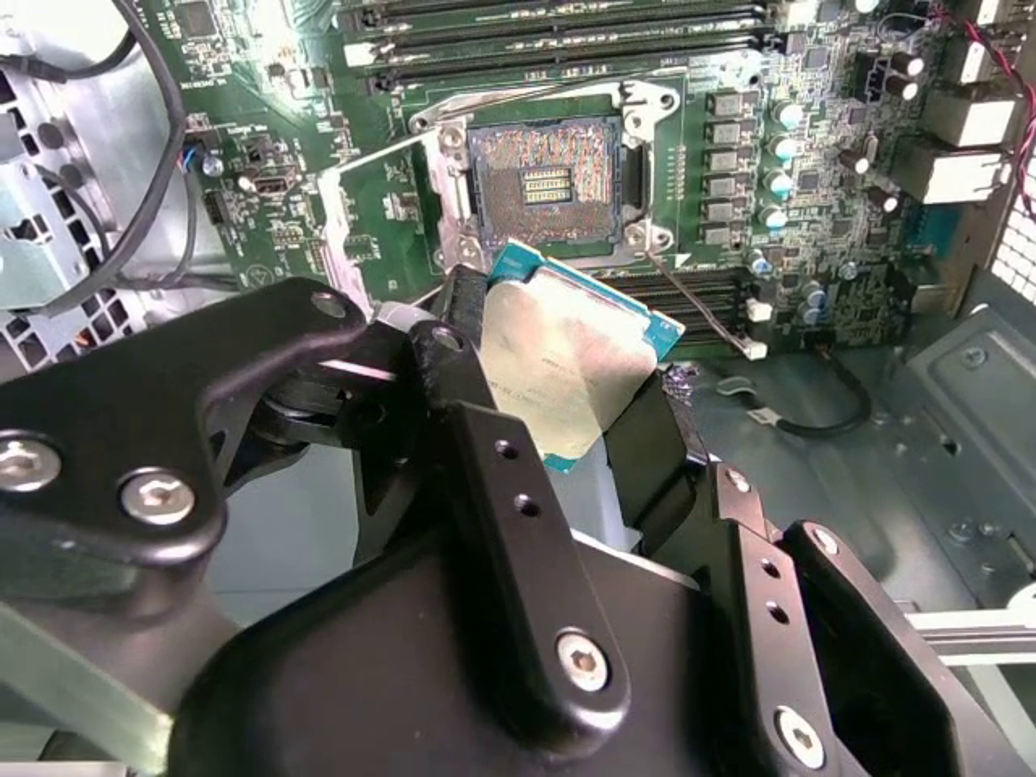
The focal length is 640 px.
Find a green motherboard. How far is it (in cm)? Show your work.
Location: (696, 133)
Edge pixels: (203, 177), (894, 177)
Apparent span = 894 - 203 = 691 px
Real span ≈ 28.1 cm
Depth = focal length * real span / apparent span = 640 * 28.1 / 691 = 26.0 cm
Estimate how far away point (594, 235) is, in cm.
27.0
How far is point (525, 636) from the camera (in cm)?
6.2
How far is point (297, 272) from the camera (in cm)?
28.7
